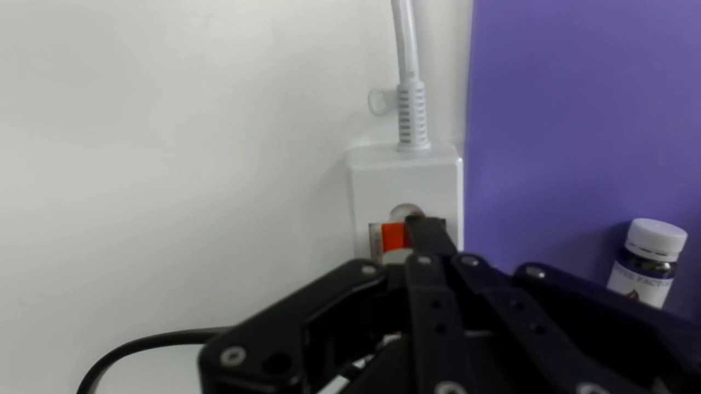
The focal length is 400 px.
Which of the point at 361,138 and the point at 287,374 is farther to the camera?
the point at 361,138

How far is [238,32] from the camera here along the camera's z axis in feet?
0.621

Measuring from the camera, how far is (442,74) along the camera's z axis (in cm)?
18.9

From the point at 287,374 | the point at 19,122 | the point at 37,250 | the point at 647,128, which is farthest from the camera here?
the point at 37,250

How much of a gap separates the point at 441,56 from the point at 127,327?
0.240m

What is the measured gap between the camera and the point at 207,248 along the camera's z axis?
22.7 cm

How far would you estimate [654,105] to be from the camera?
186 millimetres

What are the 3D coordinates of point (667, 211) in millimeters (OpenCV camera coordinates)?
(158, 6, 201)

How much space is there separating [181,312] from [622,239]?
0.249 metres

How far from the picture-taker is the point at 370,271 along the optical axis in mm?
119

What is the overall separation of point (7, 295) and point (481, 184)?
0.286 metres

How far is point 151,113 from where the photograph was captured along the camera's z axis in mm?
204

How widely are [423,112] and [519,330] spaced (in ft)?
0.355

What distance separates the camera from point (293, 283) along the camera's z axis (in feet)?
0.758

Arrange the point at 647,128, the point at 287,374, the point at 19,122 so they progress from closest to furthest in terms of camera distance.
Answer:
the point at 287,374
the point at 647,128
the point at 19,122

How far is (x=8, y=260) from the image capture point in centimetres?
23.7

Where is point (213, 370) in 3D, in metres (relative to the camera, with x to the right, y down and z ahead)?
(-0.028, 0.035, 0.081)

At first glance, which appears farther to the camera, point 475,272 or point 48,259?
point 48,259

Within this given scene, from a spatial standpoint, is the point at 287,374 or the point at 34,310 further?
the point at 34,310

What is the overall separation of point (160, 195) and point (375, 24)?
5.63 inches

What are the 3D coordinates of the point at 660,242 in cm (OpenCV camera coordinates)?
(14.2, 2.0, 18.6)

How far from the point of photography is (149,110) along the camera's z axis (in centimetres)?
20.4

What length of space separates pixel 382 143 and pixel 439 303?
4.62 inches
